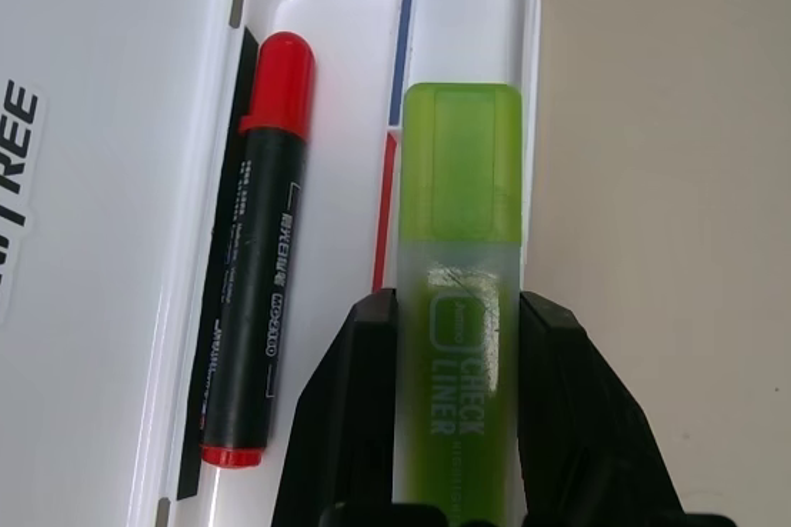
Measured along its longest side, the marker at pixel <277, 123> is about 4.9 inches.
Out of the marker at pixel <277, 123> and the green highlighter, the one further from the camera is the marker.
The marker at pixel <277, 123> measures 0.6 inches across.
